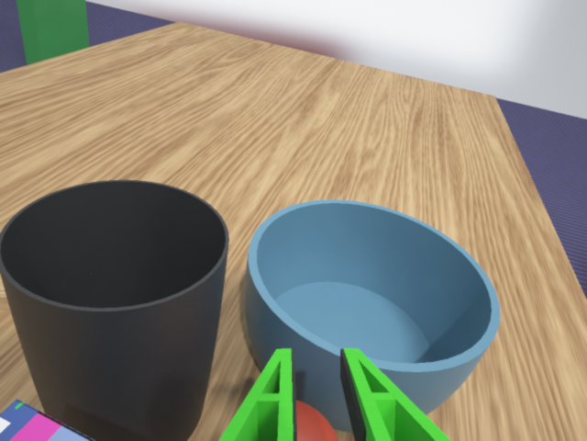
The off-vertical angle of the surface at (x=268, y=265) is 7°.
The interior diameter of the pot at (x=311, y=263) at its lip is 13 centimetres.
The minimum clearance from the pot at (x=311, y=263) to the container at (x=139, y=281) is 2 centimetres.
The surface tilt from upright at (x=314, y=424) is 64°.
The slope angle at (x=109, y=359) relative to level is 89°.
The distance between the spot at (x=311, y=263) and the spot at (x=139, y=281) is 12 centimetres.
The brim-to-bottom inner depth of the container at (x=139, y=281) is 10 centimetres.
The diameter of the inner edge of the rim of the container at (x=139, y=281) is 8 centimetres.
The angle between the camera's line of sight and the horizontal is 33°.
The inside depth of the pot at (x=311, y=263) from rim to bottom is 6 centimetres.
